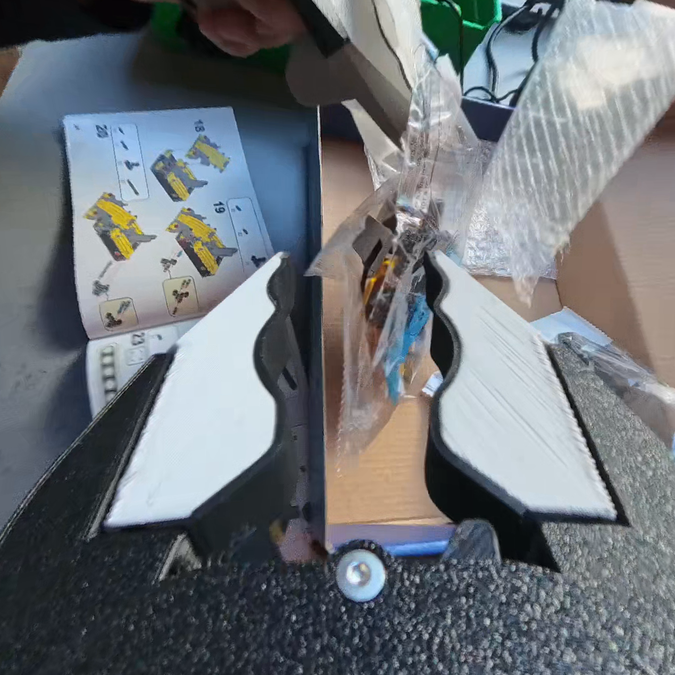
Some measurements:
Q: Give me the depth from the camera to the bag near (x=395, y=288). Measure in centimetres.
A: 15.7 cm
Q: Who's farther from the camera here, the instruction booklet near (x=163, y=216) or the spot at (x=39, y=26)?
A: the instruction booklet near (x=163, y=216)
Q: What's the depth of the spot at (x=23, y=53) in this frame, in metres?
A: 0.343 m
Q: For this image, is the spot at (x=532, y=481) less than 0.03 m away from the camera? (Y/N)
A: N
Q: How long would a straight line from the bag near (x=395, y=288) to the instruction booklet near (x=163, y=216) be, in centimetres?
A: 22.7 cm
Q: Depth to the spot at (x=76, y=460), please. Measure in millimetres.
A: 74 mm
